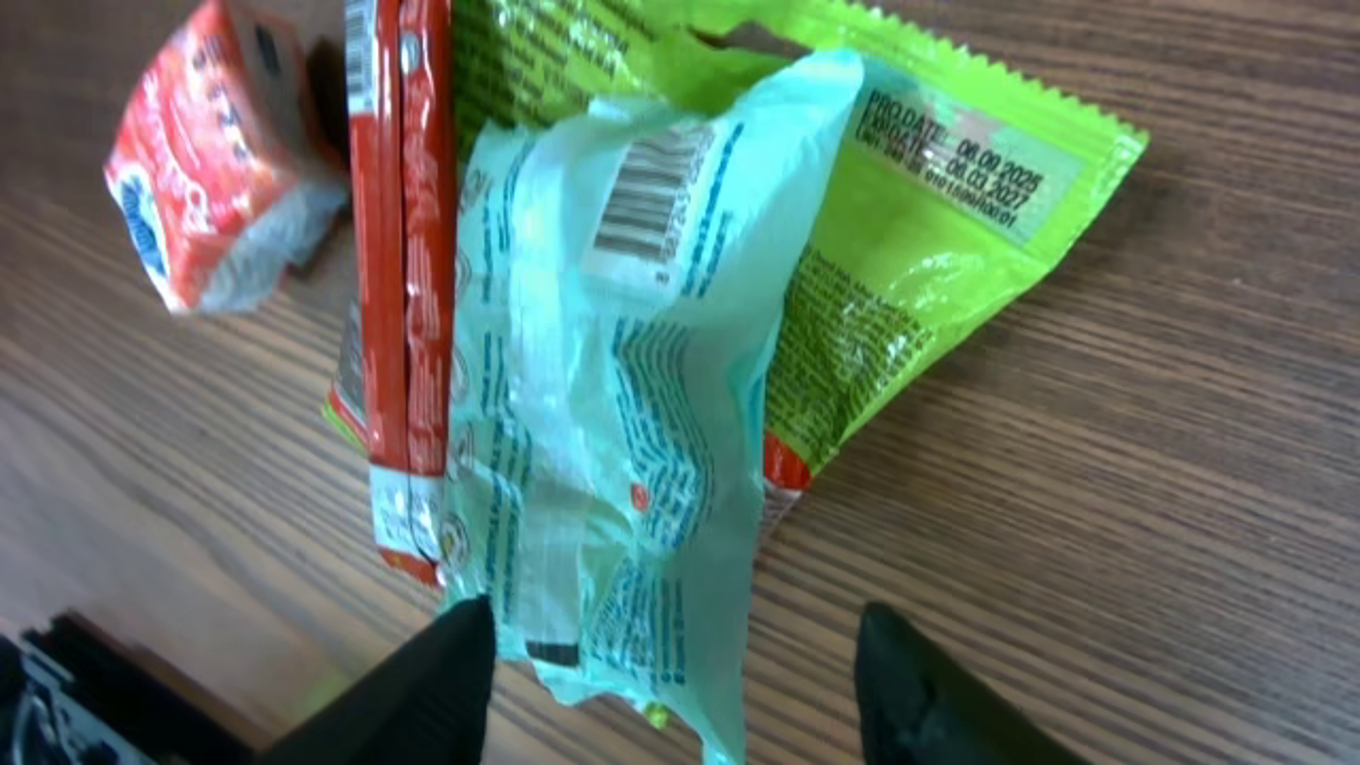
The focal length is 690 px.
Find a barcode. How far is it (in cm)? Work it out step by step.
Pixel: (649, 198)
Edge pixels: (632, 253), (671, 130)
Size in the image = √((671 - 632)² + (253 - 130)²) = 129 px
Real size ≈ 2.0 cm
Depth = focal length · real size / size in the image = 690 · 2.0 / 129 = 10.7 cm
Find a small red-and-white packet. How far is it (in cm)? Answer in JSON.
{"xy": [224, 168], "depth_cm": 16.3}
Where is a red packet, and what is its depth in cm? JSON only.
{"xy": [398, 30], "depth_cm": 14.8}
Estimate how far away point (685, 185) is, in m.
0.10
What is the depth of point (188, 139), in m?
0.17
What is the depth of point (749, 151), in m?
0.10
